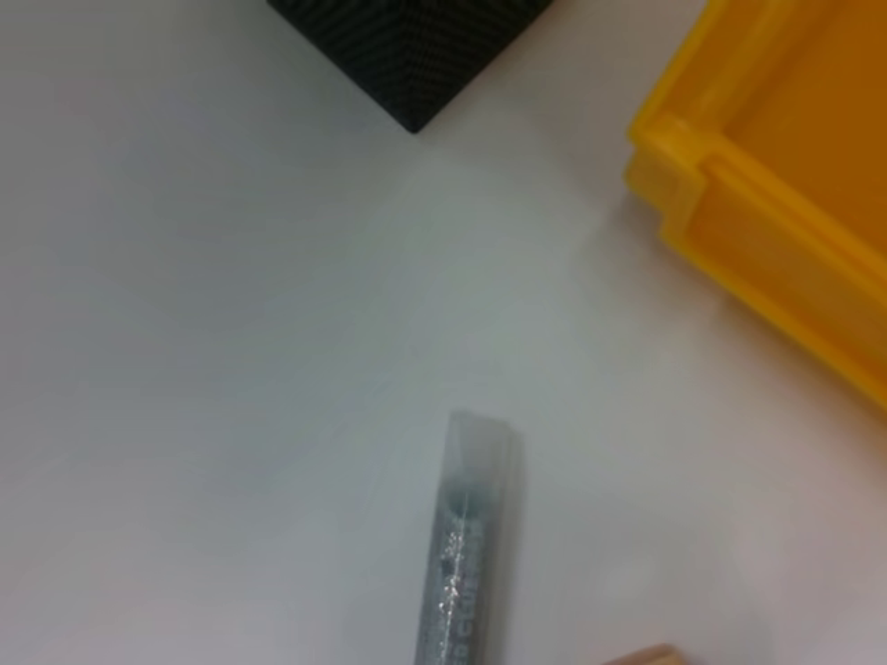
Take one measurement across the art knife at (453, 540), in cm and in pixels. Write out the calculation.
True size ≈ 1.5 cm
Opposite edges: (431, 537), (495, 546)
Size in pixels = √((495 - 431)² + (546 - 537)²) = 65 px
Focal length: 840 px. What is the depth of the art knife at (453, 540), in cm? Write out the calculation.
Distance from the camera = focal length · true size / size in pixels = 840 · 1.5 / 65 = 19.4 cm
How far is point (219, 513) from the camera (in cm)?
19.7
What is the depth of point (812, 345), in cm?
17.4
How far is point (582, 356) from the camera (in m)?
0.20
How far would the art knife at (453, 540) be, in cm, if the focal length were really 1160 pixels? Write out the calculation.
Distance from the camera = focal length · true size / size in pixels = 1160 · 1.5 / 65 = 26.8 cm
